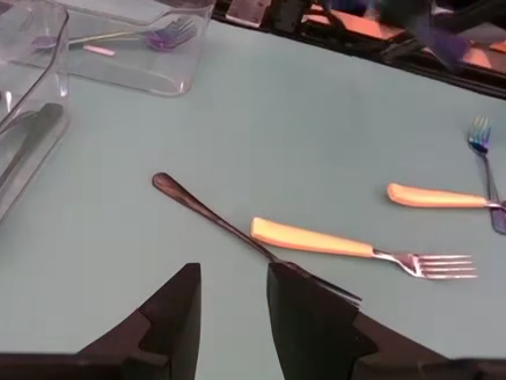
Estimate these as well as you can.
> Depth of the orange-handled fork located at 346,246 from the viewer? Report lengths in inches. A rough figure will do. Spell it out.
Thirteen inches
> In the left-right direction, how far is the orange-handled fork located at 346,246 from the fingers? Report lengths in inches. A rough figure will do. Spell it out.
Right by five inches
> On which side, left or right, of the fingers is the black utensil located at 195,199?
Left
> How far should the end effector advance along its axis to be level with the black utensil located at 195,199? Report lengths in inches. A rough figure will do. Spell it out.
Nine inches
